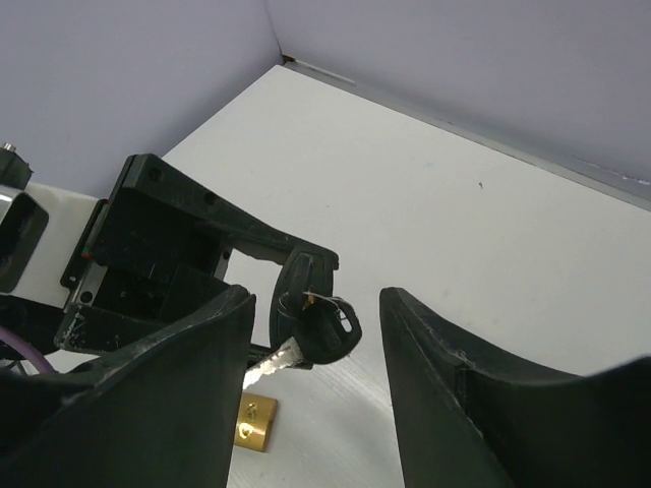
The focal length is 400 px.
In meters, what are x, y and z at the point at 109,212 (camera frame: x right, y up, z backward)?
(-0.107, 0.014, -0.199)

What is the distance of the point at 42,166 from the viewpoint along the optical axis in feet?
2.128

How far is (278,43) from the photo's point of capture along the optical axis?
0.845m

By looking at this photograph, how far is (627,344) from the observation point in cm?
42.3

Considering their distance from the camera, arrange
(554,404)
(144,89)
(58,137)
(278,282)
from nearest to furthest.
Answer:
(554,404), (278,282), (58,137), (144,89)

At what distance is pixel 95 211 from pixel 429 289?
40.1 centimetres

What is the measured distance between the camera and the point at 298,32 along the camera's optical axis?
2.536 ft

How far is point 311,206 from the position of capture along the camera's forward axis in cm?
62.0

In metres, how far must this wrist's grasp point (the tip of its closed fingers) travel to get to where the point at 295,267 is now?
0.058

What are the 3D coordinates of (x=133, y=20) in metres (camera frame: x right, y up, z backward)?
(-0.305, 0.356, -0.638)

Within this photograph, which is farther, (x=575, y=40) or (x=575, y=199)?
(x=575, y=199)

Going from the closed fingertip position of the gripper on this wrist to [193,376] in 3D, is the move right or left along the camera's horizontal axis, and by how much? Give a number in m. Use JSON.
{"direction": "left", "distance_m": 0.023}

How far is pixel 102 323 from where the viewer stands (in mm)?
190

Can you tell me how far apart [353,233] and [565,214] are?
28.1cm

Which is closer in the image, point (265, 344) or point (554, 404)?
point (554, 404)

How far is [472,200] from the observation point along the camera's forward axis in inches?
22.19

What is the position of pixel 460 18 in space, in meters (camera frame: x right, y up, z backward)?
(0.182, 0.295, -0.525)

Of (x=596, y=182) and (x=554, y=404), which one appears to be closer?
(x=554, y=404)

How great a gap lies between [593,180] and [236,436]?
56.6cm

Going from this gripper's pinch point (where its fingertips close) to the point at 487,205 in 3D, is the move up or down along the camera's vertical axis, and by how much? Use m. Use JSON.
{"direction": "up", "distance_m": 0.067}

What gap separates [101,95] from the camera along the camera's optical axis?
2.161 feet

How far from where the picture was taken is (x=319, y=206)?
616 mm

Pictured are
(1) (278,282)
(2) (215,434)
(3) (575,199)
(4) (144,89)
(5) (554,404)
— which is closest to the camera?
(5) (554,404)

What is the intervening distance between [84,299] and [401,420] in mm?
167

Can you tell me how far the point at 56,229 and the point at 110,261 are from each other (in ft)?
0.093

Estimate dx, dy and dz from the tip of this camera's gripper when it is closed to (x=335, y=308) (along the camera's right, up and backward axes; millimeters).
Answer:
(9, -15, -50)

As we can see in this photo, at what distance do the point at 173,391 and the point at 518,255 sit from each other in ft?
1.684
